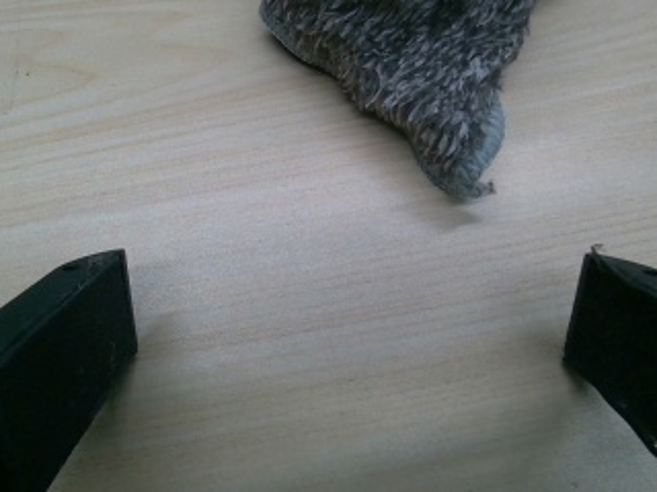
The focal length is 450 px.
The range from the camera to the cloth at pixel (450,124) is 10.1 centimeters.
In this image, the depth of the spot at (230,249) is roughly 11.0 centimeters.
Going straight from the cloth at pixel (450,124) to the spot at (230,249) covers 5.9 centimeters.
